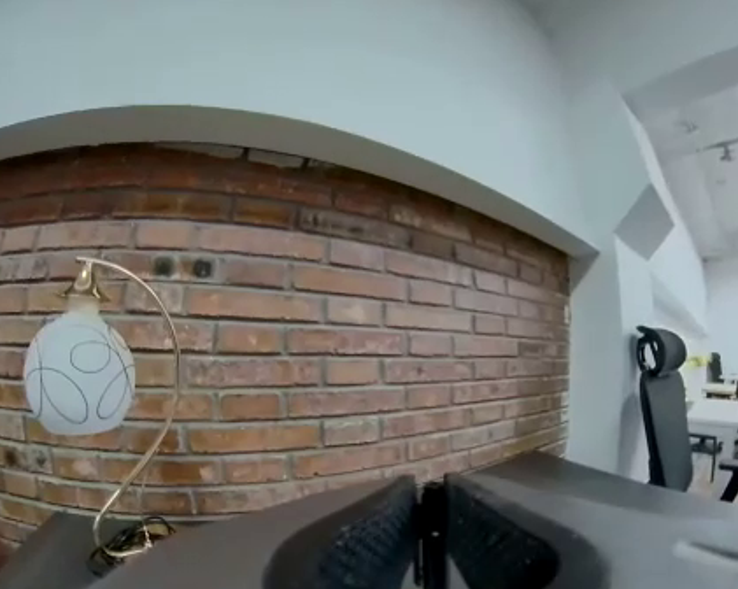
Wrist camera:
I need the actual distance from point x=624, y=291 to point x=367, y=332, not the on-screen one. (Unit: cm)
83.7

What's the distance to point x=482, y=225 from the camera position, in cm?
68.4

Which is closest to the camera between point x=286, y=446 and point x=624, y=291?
point x=286, y=446

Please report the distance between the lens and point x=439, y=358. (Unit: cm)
56.2

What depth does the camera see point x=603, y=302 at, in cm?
66.0

